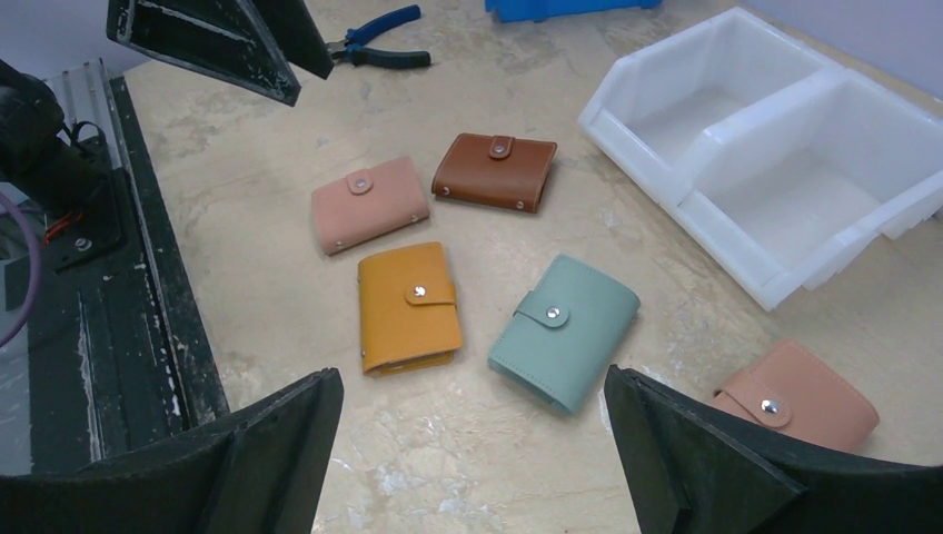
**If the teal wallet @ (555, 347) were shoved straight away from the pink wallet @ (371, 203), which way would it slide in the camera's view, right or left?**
right

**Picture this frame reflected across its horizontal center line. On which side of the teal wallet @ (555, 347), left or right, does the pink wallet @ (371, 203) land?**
left

